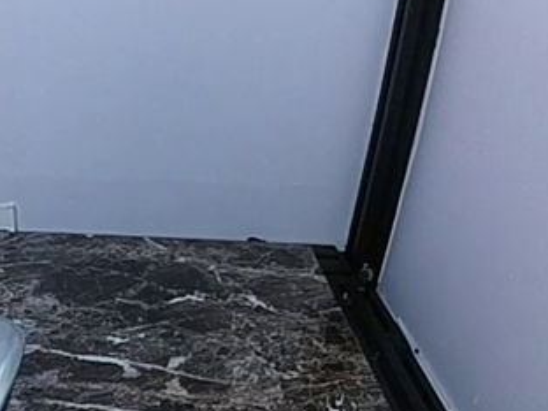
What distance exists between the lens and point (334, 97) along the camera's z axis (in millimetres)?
517

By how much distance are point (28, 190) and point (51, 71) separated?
0.350 ft

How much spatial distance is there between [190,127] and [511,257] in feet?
0.916

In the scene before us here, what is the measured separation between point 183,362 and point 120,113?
0.750 ft

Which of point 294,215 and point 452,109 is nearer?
point 452,109

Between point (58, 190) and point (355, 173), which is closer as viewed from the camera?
point (58, 190)

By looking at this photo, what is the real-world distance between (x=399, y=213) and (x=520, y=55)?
0.665ft

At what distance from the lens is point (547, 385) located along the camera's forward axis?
312mm

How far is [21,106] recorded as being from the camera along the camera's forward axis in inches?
18.25

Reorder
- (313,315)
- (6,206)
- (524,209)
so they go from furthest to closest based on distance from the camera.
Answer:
(6,206)
(313,315)
(524,209)

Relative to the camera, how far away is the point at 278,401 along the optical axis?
13.03 inches

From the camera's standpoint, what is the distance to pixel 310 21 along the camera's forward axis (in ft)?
1.596

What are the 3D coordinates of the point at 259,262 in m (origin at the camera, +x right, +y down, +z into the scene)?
(-0.012, 0.046, 0.480)

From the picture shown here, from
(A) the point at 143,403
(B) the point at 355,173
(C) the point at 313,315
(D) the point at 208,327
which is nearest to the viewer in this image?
(A) the point at 143,403

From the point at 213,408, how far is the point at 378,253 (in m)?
0.280

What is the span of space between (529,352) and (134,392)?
0.234 meters

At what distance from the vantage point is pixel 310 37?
0.492 m

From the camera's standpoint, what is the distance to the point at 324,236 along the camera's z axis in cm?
56.8

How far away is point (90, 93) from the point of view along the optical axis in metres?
0.473

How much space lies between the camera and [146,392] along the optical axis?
32.0 centimetres

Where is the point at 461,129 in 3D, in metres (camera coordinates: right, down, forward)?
(0.141, -0.059, 0.440)

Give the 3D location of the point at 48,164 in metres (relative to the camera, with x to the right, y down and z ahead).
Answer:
(-0.191, -0.037, 0.487)

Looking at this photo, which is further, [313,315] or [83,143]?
[83,143]
